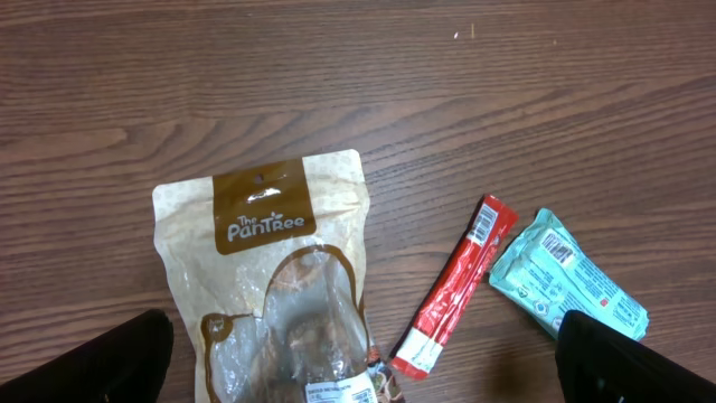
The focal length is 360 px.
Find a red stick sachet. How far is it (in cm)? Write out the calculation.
Location: (441, 311)
Endpoints: (405, 374), (503, 203)
Size in the image = sqrt((503 - 405)^2 + (374 - 203)^2) = 197 px
Real size ≈ 15.8 cm
Depth = focal length * real size / size in the image = 360 * 15.8 / 197 = 28.9 cm
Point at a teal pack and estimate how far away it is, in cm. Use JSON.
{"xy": [545, 274], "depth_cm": 29.1}
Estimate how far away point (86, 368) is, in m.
0.064
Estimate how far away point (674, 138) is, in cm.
34.3
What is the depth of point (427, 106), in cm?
30.8
